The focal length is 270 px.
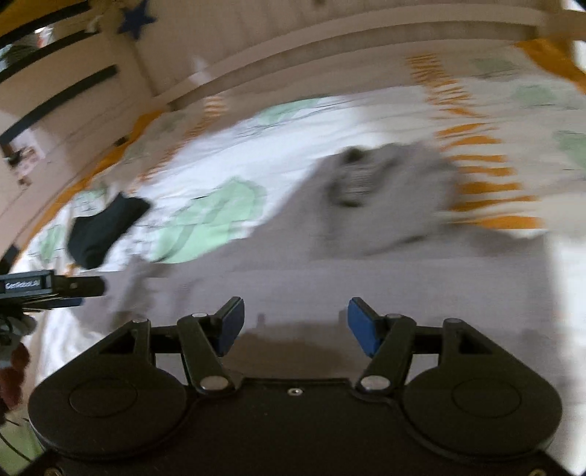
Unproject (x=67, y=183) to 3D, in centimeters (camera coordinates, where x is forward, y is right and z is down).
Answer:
(81.4, -94.6, -23.6)

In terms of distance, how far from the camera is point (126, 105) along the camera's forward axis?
1.036 meters

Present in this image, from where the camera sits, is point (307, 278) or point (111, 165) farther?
point (111, 165)

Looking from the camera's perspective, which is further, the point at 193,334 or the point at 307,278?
the point at 307,278

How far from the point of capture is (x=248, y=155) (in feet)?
1.807

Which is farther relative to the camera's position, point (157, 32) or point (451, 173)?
point (157, 32)

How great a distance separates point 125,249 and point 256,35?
37.28 inches

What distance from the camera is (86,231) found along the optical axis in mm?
529

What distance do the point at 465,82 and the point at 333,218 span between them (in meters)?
0.550

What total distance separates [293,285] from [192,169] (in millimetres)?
482

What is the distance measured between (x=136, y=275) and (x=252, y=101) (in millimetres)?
820

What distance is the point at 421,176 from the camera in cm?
23.2

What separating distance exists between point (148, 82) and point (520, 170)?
1572mm

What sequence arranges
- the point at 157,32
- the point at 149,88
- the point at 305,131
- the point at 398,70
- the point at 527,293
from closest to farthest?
the point at 527,293 → the point at 305,131 → the point at 398,70 → the point at 157,32 → the point at 149,88

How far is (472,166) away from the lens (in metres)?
0.284

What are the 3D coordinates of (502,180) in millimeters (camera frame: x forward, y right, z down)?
(247, 243, -71)

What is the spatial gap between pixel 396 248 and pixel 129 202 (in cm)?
57.6

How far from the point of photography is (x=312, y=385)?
0.189 ft

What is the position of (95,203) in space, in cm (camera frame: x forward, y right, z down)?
(69.6, -64.2, -12.0)

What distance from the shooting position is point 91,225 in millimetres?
544

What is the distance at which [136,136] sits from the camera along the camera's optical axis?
41.10 inches

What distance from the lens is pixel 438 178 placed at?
0.217 m

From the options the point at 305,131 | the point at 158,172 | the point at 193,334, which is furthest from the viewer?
the point at 158,172
